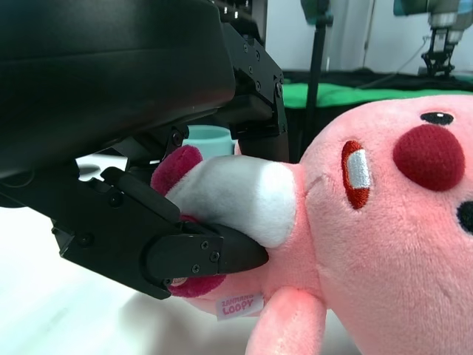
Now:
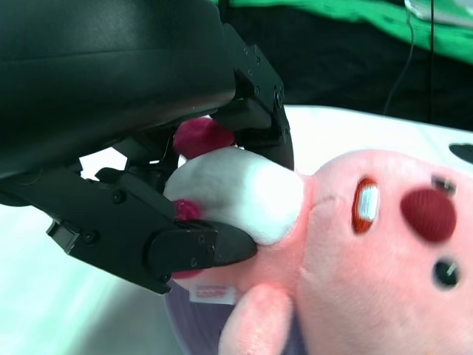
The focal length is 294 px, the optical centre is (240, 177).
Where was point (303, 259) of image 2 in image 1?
moved
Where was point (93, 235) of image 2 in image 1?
on the gripper
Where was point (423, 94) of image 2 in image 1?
out of view
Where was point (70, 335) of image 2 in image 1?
out of view
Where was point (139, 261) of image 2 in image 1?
on the gripper
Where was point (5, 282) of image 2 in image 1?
out of view
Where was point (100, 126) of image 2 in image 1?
on the gripper
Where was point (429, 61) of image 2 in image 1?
out of view
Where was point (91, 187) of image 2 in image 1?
on the gripper
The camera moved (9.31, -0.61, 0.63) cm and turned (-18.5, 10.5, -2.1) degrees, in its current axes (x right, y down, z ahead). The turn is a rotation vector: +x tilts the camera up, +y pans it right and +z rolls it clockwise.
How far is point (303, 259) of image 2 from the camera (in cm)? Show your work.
In image 1: it moved, so can't triangulate
Depth by eye ~ 11.0 cm
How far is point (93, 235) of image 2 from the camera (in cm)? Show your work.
In image 1: it moves with the camera, so can't triangulate
Depth by eye ~ 8.0 cm
